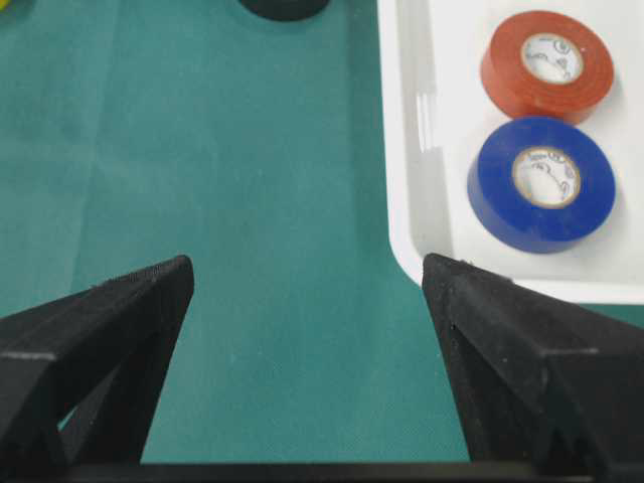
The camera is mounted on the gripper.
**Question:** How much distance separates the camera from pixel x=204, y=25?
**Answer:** Somewhere near 388 millimeters.

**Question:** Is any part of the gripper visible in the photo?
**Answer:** Yes, its dark jaws are.

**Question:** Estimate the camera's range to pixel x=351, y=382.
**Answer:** It's 311 millimeters away.

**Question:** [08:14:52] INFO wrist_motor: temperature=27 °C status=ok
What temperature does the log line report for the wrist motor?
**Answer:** The log line reports a wrist motor temperature of 27 °C.

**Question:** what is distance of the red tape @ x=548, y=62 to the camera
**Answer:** Depth: 384 millimeters.

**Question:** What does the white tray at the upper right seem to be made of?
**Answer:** It seems to be made of plastic.

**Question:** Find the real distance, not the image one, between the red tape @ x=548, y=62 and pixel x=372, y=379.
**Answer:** 216 millimeters or so.

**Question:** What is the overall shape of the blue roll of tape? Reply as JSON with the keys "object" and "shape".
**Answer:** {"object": "blue roll of tape", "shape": "ring"}

